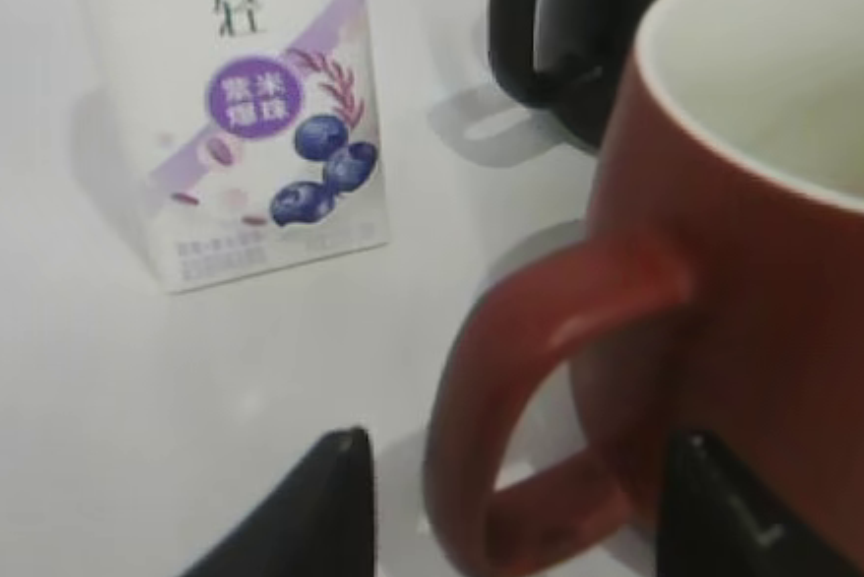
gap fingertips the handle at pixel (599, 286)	3.2 centimeters
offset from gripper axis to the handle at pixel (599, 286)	right: 1.1 centimeters, up: 2.4 centimeters
